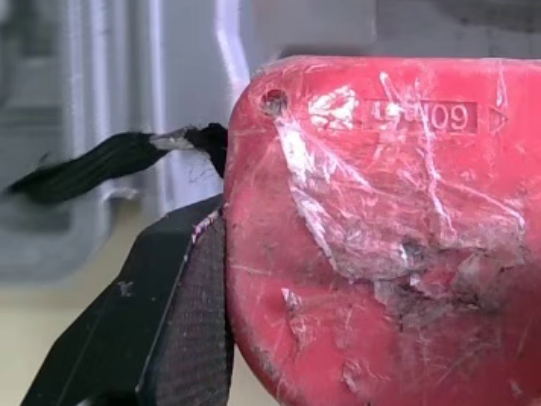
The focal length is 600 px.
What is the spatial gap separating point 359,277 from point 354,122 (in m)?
0.023

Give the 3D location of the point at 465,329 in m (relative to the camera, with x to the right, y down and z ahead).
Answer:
(0.028, 0.018, 0.082)

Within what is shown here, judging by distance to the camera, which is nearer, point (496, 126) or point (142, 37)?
point (496, 126)

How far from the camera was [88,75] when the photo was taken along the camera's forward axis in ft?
0.410

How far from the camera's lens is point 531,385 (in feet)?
0.265

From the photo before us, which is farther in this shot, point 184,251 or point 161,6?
point 161,6

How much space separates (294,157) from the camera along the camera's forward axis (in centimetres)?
8.8

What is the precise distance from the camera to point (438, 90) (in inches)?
3.39

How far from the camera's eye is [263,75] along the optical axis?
92 millimetres

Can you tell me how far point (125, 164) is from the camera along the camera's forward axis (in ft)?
0.417

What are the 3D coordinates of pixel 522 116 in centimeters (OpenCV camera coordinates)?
(3.7, -1.3, 8.4)

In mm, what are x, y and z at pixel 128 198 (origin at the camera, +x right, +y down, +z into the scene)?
(-30, -1, 132)

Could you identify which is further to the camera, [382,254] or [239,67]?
[239,67]

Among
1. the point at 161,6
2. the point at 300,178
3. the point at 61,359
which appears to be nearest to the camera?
the point at 61,359

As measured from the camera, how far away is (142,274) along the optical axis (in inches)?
2.98

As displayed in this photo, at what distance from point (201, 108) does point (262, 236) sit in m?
0.052

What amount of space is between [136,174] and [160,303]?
0.209 ft

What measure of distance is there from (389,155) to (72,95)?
0.234 feet

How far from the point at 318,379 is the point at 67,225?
0.071 m

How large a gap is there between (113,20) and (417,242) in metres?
0.079

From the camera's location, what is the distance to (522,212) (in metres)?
0.083

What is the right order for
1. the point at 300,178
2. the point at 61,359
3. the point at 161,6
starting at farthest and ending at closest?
1. the point at 161,6
2. the point at 300,178
3. the point at 61,359

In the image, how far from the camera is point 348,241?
85mm
